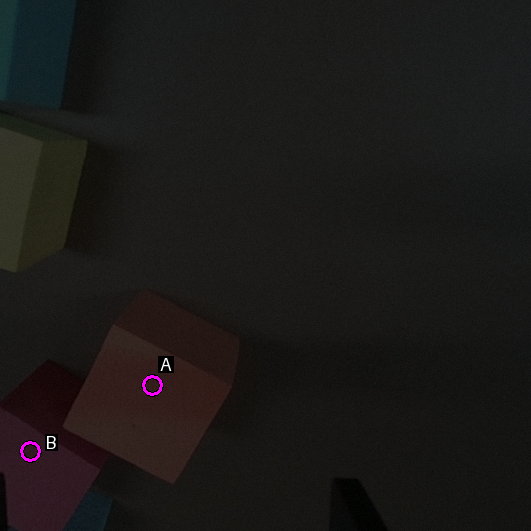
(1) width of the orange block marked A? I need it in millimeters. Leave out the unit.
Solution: 60
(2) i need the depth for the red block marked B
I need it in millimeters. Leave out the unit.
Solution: 270
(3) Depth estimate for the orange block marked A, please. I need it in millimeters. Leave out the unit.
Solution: 249
